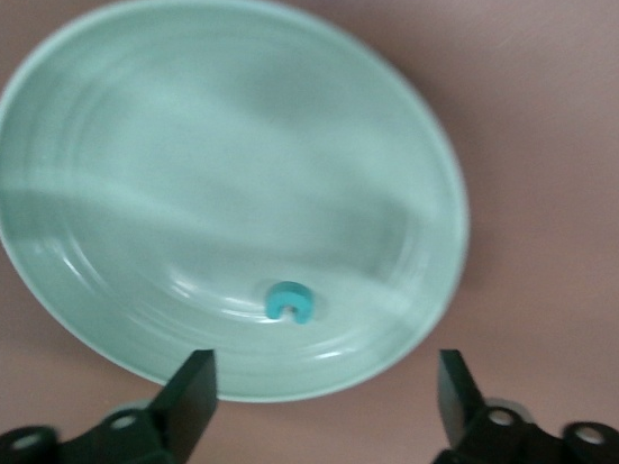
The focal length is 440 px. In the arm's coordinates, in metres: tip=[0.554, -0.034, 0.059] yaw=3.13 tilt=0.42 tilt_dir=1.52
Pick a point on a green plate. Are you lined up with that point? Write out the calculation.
Green plate: at (202, 149)
Where the gripper would land: (334, 271)
Offset right in the picture ≈ -0.054 m
Offset up in the picture ≈ 0.064 m
Picture right, in the arm's axes = (cos(yaw), sin(yaw)) = (cos(3.13), sin(3.13)) = (-1.000, 0.012)
Picture up, in the arm's axes = (-sin(yaw), cos(yaw)) = (-0.012, -1.000)
Move = offset right * picture right + offset up * picture up = -0.054 * (-1.000, 0.012) + 0.064 * (-0.012, -1.000) = (0.053, -0.065) m
New position = tip + move = (0.554, -0.034) + (0.053, -0.065) = (0.607, -0.099) m
Length of the move = sqrt(0.053^2 + (-0.065)^2) = 0.084 m
Lined up (within 0.02 m)? 0.084 >= 0.02, so no
